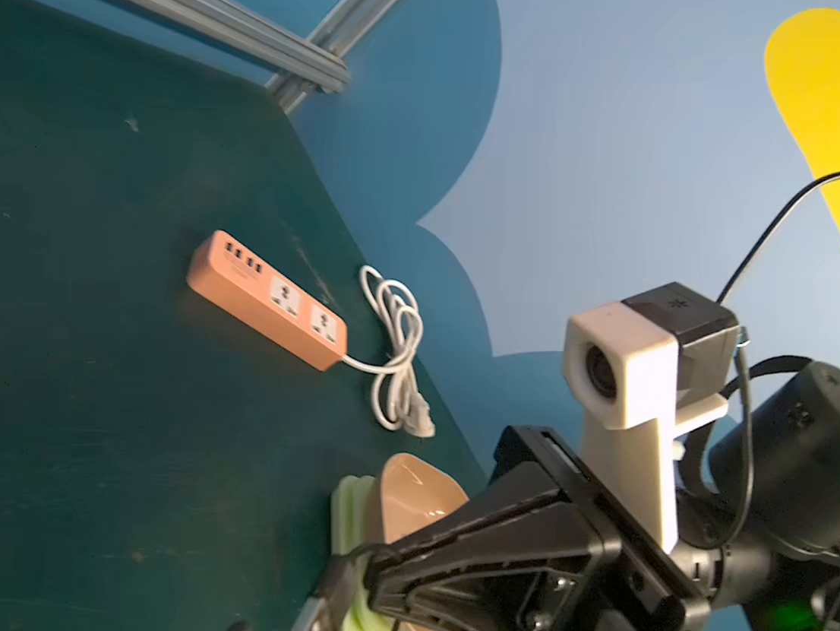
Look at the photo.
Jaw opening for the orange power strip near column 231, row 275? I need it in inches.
2.0 in

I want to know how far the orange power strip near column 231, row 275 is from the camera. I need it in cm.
42.3 cm

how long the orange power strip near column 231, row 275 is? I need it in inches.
6.0 in

